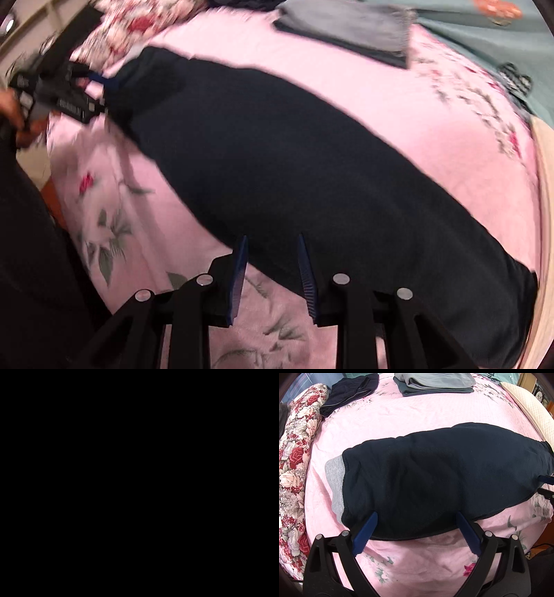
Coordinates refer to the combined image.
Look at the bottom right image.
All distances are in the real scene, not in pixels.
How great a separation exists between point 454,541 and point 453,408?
0.288 m

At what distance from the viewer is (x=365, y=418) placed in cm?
22.0

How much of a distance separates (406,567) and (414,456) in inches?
5.96

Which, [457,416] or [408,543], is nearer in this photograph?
[408,543]

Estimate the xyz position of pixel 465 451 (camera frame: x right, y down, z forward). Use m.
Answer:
(0.059, -0.037, 0.115)

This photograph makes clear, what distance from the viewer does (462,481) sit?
0.112 m

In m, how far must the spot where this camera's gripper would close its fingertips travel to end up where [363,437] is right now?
0.190

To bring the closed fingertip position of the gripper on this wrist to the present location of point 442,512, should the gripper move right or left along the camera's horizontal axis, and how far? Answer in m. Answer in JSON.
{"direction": "right", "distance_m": 0.028}

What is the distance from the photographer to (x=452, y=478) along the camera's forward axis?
0.113 metres

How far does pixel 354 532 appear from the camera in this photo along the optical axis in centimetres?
6.7

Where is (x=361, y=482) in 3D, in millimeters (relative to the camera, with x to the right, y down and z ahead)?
(-68, -1, 117)

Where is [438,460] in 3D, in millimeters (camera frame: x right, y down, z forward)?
(25, -24, 116)

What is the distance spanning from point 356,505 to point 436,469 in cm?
10.3

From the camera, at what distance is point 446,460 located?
11.5 cm

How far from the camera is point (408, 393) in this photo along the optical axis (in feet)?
0.742

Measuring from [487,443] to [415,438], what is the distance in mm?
101

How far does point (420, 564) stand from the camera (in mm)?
113

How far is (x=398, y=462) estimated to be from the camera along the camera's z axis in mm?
119

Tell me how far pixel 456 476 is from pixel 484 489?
0.042 m

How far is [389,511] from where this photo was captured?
0.362ft

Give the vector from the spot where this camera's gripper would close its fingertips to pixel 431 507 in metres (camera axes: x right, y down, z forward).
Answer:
(0.017, -0.007, -0.020)

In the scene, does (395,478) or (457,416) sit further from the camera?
(457,416)

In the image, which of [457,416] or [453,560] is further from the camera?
[457,416]

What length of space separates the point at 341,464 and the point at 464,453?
0.529 feet

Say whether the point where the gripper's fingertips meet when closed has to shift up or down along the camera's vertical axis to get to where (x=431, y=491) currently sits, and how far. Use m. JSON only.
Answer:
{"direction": "up", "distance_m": 0.025}
